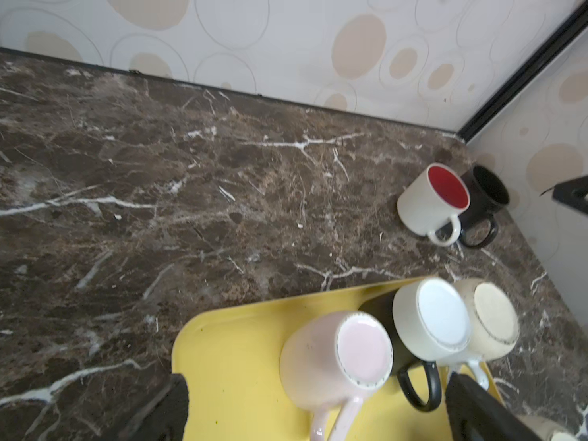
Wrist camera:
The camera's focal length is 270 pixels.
In the camera image, which way should you move to go from the red-lined mug at (431, 204) toward the cream mug at (336, 360), left or right?
Left.

Of the cream mug at (336, 360) or the red-lined mug at (431, 204), which would a right-moving sweep hit last?
The red-lined mug.

Suppose a lens blur is added that grows stronger with distance from the camera. Which of the red-lined mug at (431, 204) or the cream mug at (336, 360) would be more blurred?
The red-lined mug.

If pixel rows were numbered from the bottom of the photo upward, which of the red-lined mug at (431, 204) or the black mug at (378, 306) would sit on a higher-numbered row?
The red-lined mug.

